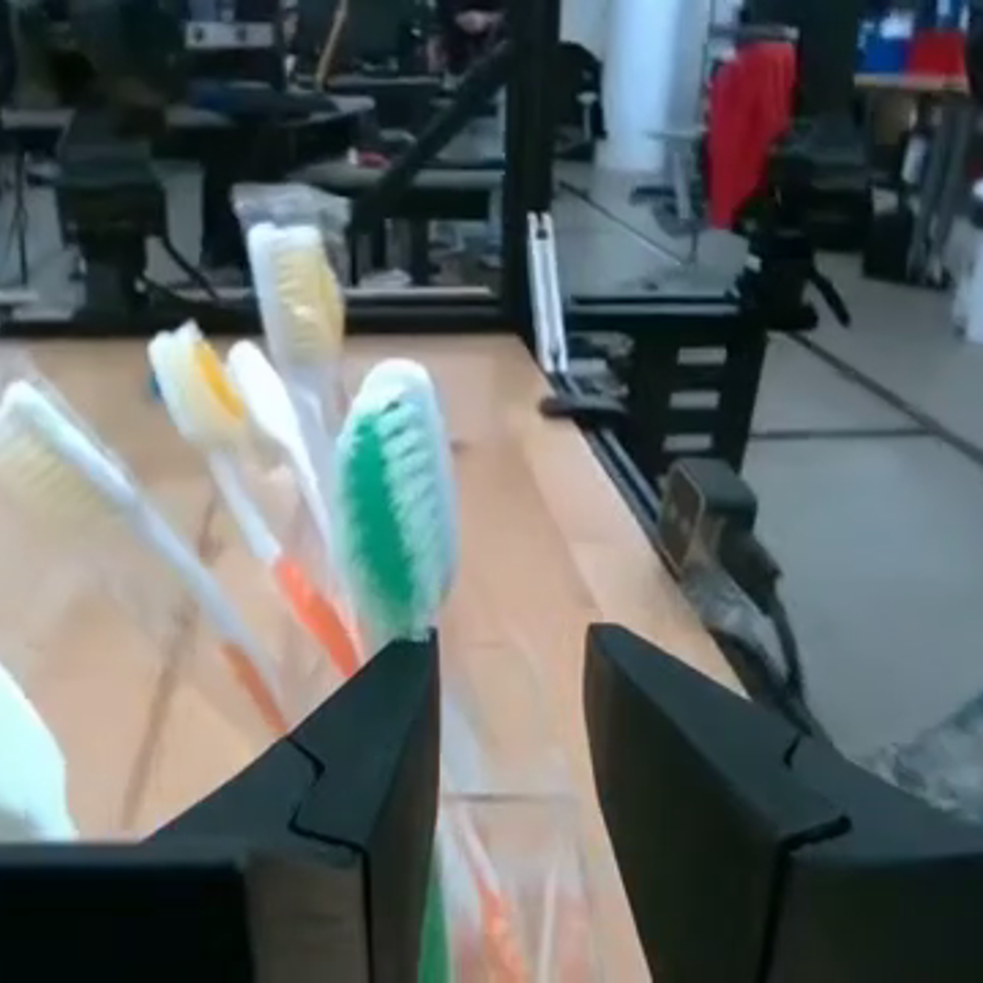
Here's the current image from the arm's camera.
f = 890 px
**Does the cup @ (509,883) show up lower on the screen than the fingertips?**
yes

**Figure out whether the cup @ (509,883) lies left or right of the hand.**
right

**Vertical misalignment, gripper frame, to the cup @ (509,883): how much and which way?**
down 14.4cm

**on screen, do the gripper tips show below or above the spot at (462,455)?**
below

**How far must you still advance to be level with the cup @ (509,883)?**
11.4cm

